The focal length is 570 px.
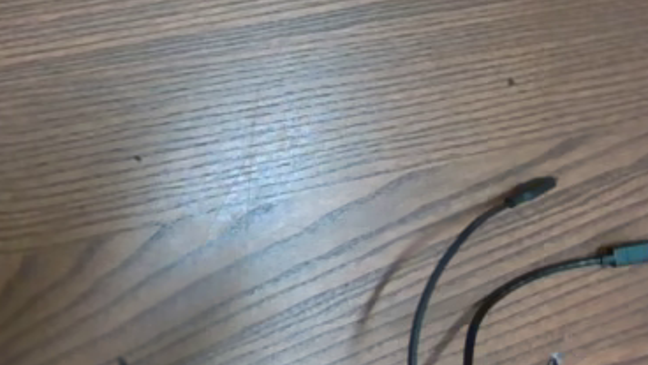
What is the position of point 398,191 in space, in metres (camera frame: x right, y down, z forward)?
(0.038, 0.005, 0.308)

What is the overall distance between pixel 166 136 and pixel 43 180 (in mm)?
62

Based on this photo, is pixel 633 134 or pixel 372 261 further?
pixel 633 134

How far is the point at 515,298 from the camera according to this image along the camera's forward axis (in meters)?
0.32

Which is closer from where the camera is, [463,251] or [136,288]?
[136,288]

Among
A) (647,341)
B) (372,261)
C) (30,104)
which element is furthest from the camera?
(647,341)

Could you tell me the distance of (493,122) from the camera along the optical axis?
1.070ft

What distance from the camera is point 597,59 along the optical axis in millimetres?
348

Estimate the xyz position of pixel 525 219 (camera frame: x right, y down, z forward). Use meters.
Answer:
(0.110, 0.020, 0.327)

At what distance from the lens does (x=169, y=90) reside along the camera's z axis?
27.9cm

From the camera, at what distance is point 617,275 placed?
0.34 meters

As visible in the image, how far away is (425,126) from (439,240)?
62mm

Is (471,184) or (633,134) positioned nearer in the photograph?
(471,184)

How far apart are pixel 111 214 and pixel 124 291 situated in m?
0.04

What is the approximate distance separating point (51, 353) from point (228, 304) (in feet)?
0.28

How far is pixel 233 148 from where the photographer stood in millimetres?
286

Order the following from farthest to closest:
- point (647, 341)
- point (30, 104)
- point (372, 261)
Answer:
point (647, 341), point (372, 261), point (30, 104)

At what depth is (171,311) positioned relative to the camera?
27.2 centimetres

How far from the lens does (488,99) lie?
32.6 centimetres

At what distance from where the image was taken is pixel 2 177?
25.5 centimetres

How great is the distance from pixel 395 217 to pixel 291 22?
116 millimetres

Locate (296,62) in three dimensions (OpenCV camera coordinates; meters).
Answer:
(-0.015, -0.062, 0.298)
